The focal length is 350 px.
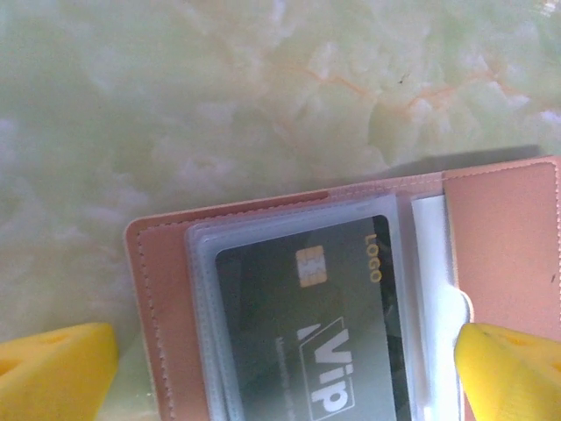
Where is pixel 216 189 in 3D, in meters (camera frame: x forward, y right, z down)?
(0.101, -0.019, -0.006)

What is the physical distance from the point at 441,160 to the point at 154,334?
0.112 metres

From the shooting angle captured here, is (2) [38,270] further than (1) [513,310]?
No

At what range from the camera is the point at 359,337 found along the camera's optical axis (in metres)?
0.106

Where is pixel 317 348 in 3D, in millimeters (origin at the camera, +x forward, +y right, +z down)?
(102, 11, 41)

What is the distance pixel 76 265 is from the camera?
0.090 meters

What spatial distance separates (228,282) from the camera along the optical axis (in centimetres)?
9.3

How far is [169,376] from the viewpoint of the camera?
0.318ft

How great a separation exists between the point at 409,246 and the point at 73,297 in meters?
0.102

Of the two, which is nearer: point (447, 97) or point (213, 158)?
point (213, 158)

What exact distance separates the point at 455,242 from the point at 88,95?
0.124 metres

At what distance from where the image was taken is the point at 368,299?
107mm

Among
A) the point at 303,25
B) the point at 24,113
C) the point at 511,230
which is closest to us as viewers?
the point at 24,113

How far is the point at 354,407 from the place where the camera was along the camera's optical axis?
107 mm

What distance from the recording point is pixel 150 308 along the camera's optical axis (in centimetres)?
9.4

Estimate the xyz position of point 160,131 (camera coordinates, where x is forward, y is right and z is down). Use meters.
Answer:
(0.095, -0.033, -0.022)

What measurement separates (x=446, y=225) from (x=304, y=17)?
8.4 cm

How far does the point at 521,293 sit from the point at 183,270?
0.129m

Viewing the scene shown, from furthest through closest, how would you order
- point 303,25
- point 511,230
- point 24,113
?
point 511,230 → point 303,25 → point 24,113

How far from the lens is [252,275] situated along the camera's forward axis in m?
0.095

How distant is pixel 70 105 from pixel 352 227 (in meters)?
0.083

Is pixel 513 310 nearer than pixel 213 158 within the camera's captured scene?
No

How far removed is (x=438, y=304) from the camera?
12.1cm
